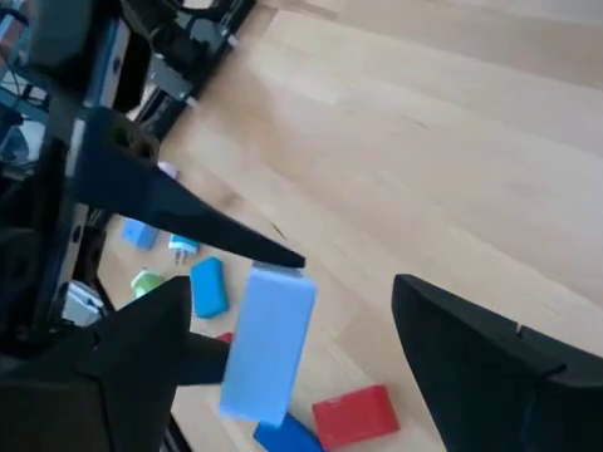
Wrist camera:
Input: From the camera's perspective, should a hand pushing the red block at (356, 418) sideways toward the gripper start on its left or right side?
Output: Right.
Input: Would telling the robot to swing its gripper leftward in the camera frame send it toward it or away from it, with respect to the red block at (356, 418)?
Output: Away from it.
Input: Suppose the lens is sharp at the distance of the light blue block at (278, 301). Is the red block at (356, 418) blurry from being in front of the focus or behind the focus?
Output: Behind the focus.
